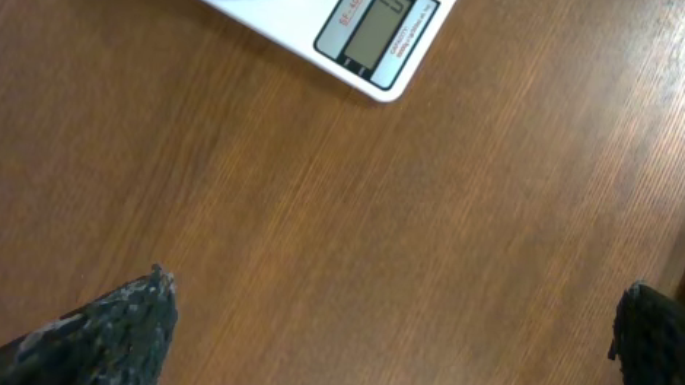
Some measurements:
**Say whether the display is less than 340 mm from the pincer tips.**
yes

